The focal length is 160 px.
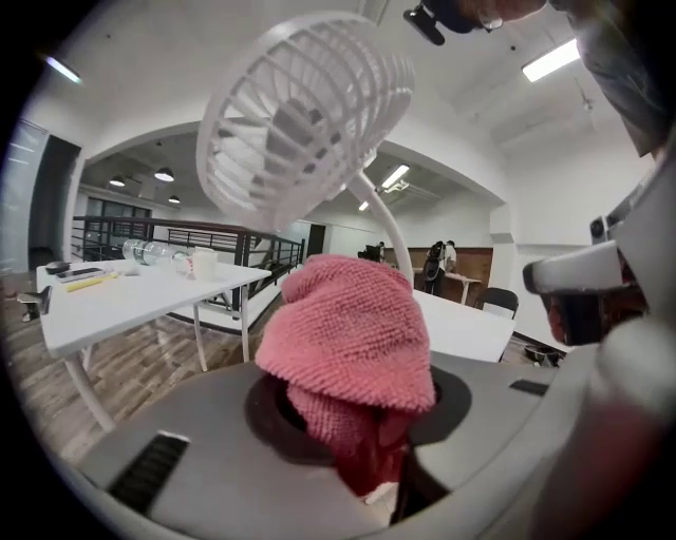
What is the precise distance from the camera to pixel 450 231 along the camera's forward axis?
11.063 ft

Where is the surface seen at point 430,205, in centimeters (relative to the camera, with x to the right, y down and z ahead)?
(224.4, -165.3, 413.4)

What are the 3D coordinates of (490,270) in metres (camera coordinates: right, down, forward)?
(2.476, 0.142, 2.303)

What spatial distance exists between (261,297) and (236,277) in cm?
179.8

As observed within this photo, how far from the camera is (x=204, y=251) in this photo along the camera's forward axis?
363 mm

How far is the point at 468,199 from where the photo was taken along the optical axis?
113.70 inches

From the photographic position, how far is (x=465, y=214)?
2968 millimetres

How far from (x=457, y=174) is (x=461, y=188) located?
1976mm

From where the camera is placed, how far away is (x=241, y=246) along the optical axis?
125.8 centimetres

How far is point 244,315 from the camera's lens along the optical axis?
69.4cm

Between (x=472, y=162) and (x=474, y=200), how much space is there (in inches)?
56.62

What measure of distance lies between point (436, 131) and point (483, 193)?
1132mm

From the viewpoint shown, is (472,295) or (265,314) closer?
(265,314)

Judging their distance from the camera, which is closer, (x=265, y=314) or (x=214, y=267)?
(x=214, y=267)

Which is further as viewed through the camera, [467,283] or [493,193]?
[467,283]

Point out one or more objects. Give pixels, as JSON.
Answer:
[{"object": "cloth", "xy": [355, 338]}, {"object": "fan", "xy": [301, 117]}]

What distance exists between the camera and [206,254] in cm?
36.4

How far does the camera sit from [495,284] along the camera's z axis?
207.5 cm
